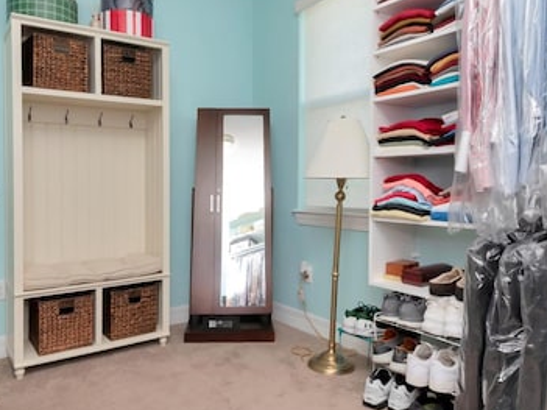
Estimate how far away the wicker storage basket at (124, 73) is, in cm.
256.8
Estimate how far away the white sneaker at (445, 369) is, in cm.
173.3
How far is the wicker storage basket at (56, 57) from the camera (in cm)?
237.9
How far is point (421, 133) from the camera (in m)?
1.984
